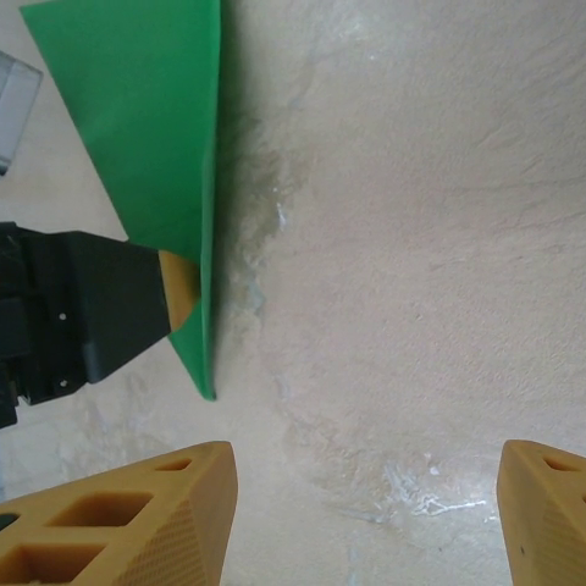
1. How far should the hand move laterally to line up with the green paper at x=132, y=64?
Left by 12.8 cm
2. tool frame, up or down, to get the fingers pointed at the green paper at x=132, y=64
Up
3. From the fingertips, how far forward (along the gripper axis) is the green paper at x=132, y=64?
21.4 cm
